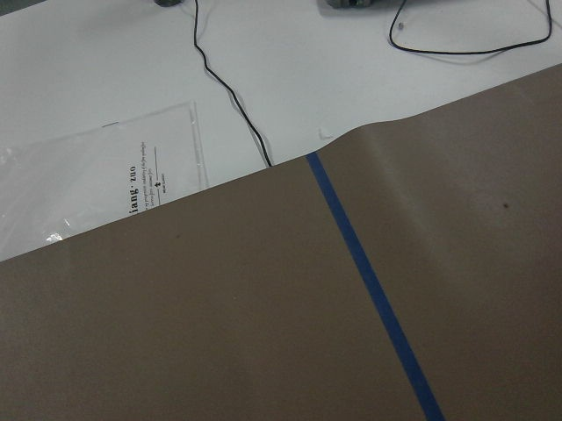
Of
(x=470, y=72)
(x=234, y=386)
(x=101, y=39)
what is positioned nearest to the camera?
(x=234, y=386)

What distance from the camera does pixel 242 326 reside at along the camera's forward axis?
11.85 inches

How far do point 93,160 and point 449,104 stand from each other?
1.474 feet

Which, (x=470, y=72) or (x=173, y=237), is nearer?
(x=173, y=237)

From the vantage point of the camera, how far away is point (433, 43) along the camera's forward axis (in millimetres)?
575

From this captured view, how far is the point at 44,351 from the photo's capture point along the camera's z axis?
315 mm

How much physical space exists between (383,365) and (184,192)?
0.32 m

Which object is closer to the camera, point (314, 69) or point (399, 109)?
point (399, 109)

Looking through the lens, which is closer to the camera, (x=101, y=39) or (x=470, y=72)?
(x=470, y=72)

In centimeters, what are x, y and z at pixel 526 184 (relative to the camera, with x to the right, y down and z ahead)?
(19.5, -2.3, 32.5)

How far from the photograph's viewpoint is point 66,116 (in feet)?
2.02

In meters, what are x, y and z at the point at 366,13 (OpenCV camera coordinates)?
(0.132, -0.309, 0.632)

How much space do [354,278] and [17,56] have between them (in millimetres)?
746

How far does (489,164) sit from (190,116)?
39.4cm

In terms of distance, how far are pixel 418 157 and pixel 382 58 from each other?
28.1 centimetres

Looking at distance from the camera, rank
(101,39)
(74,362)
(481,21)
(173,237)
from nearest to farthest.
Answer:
(74,362), (173,237), (481,21), (101,39)

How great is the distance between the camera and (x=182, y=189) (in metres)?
0.51

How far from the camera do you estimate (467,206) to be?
0.32 meters

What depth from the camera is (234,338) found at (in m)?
0.30

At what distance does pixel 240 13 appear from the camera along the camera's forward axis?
0.68m

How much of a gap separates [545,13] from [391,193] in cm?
44.8

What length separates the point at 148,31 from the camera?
0.70 meters

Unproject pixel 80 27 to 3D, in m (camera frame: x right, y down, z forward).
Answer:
(-0.365, -0.337, 0.738)
